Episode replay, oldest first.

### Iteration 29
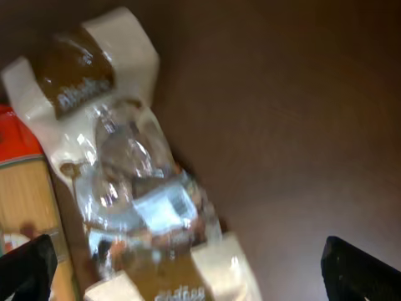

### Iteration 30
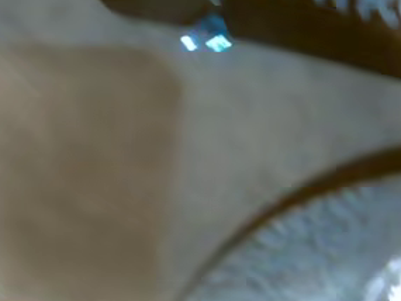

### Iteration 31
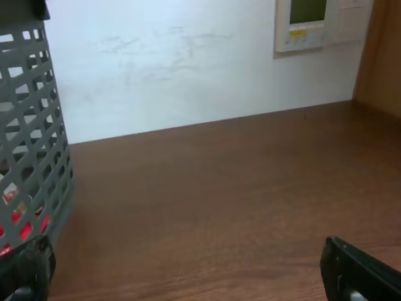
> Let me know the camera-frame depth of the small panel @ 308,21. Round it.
59 cm from the camera.
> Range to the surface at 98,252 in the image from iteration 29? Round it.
It's roughly 28 cm from the lens.
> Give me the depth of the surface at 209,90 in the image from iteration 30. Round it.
About 9 cm.
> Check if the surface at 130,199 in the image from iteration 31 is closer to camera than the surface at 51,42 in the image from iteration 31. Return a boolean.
True
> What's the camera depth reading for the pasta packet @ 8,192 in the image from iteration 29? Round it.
Looks like 26 cm.
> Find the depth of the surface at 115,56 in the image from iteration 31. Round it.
About 54 cm from the camera.
